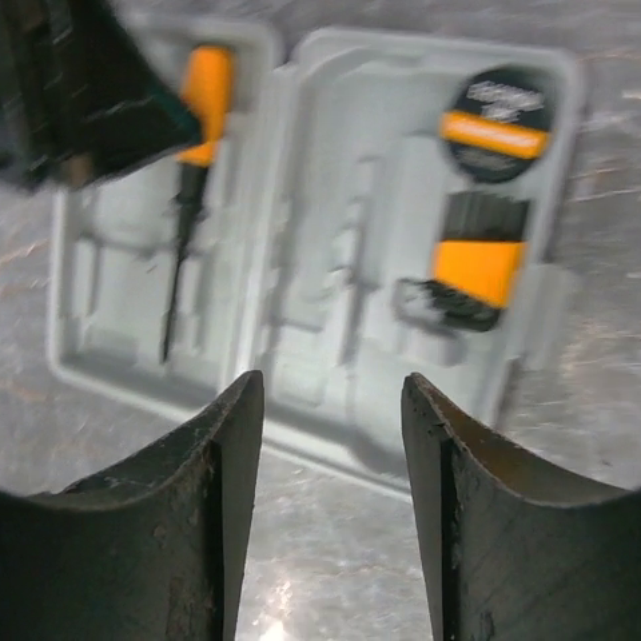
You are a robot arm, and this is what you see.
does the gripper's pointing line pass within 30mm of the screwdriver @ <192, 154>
No
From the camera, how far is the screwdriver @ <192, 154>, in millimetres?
Around 258mm
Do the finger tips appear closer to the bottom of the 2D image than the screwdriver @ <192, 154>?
Yes
